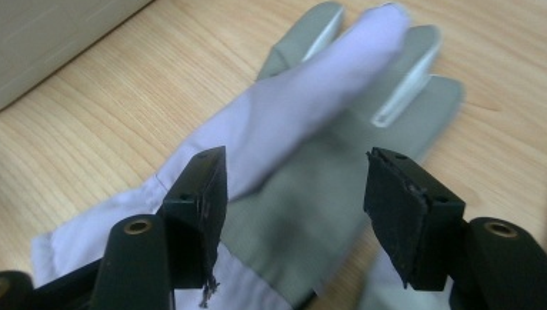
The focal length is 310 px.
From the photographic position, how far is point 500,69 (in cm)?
21.0

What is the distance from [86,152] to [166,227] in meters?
0.153

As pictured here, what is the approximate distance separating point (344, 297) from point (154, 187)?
107 mm

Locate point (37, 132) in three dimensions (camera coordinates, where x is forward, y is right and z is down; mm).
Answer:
(199, -155, -15)

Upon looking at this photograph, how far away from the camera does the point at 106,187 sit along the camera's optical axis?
181 mm

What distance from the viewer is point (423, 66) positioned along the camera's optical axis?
7.71 inches

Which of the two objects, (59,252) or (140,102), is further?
(140,102)

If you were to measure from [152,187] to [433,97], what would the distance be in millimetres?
168

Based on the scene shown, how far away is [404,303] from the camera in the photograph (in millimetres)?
122

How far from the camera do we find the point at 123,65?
221 mm

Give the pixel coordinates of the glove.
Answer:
(322, 116)

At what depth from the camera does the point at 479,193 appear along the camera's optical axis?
17.4 cm

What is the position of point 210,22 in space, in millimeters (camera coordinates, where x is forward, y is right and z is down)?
(237, -48, -102)

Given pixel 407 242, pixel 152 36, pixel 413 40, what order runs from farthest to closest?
1. pixel 152 36
2. pixel 413 40
3. pixel 407 242

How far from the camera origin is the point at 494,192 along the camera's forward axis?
174 mm

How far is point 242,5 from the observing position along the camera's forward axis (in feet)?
0.800

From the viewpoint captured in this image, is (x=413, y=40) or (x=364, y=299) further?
(x=413, y=40)

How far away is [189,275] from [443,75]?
0.208m
